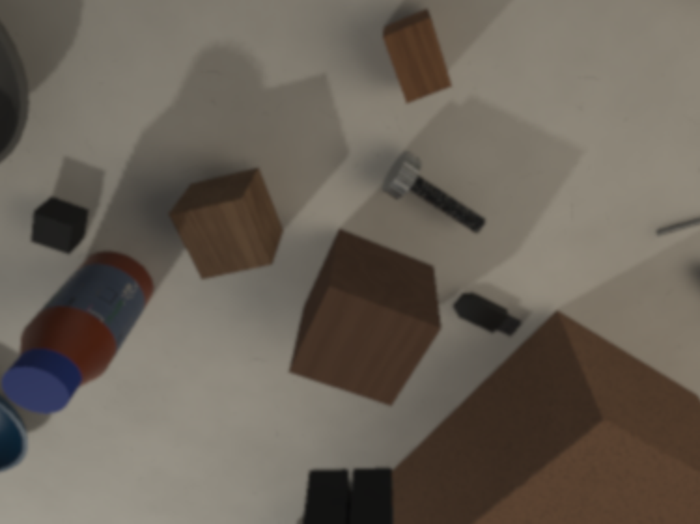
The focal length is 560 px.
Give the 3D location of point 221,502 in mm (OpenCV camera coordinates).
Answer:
(-106, 199, 460)

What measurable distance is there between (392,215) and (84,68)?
0.169 m

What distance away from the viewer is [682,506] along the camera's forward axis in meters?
0.292

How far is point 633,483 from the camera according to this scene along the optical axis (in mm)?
284

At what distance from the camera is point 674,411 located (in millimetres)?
322

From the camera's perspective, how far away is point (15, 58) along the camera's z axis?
257mm

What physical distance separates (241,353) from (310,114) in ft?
0.552

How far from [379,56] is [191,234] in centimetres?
12.6

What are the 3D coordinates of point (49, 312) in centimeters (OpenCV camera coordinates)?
(-14.9, 2.5, 28.8)

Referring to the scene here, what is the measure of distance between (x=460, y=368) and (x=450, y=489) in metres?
0.078

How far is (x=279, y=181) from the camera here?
310 millimetres

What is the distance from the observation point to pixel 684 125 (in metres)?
0.279

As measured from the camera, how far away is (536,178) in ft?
0.979

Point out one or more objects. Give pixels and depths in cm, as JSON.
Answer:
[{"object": "bolt", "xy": [409, 179], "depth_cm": 28.0}, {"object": "USB stick", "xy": [486, 314], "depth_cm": 33.7}, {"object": "bottle", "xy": [77, 332], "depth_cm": 28.2}, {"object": "cube", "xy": [58, 224], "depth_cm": 30.9}, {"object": "block", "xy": [366, 319], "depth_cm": 27.8}]

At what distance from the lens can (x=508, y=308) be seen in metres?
0.343
